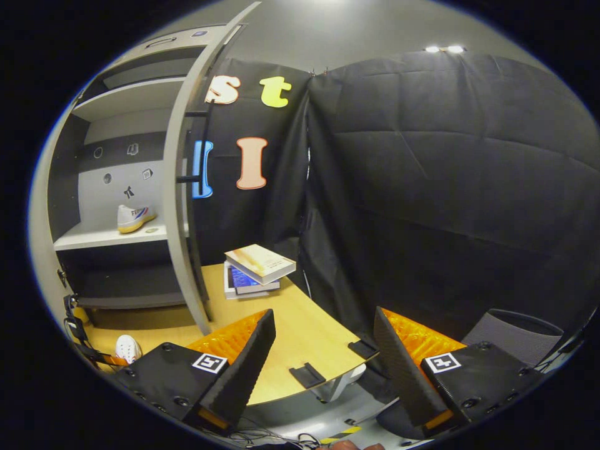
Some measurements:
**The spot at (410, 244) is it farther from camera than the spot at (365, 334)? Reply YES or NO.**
NO

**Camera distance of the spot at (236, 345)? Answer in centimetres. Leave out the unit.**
8.9

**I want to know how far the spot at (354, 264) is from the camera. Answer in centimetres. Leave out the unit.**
89.3

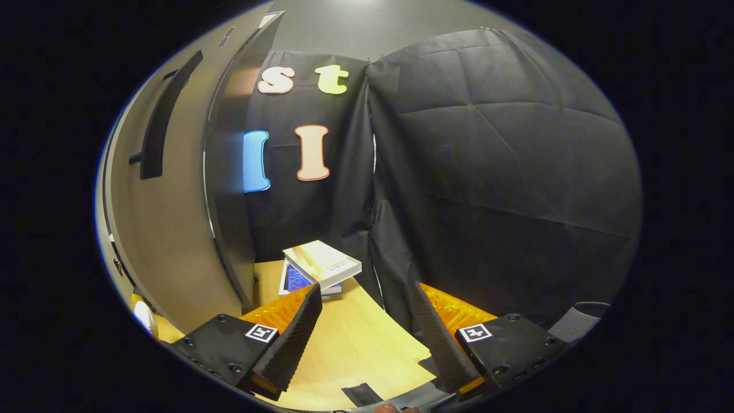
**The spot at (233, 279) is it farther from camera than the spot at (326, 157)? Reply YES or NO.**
NO

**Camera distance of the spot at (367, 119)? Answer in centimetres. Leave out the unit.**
89.8

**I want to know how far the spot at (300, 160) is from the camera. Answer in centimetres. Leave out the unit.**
77.5

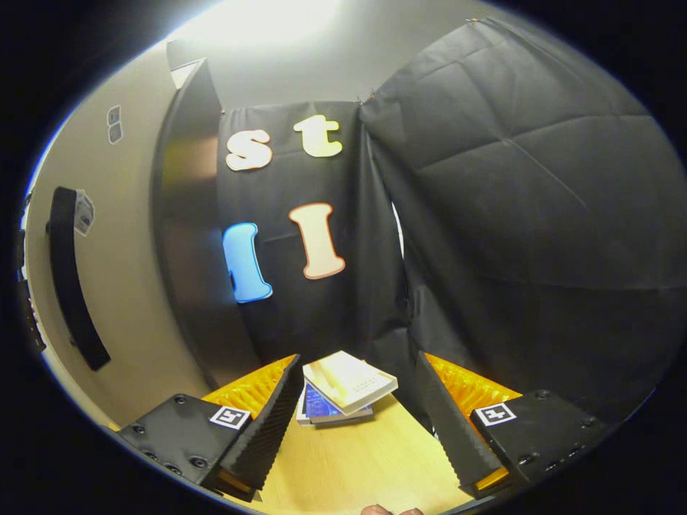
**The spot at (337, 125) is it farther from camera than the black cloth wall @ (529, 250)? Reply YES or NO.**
YES

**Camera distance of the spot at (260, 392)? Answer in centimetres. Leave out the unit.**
9.1

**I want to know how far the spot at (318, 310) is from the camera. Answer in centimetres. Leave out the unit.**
82.3

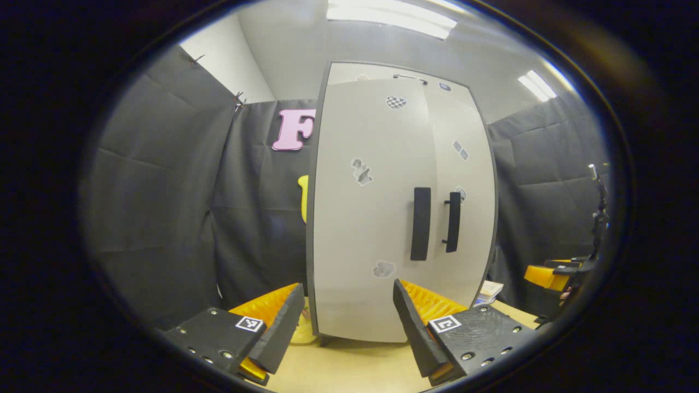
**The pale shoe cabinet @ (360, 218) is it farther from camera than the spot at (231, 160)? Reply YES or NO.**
NO

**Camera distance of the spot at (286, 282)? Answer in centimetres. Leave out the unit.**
82.3

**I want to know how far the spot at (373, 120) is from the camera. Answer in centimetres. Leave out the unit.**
39.0

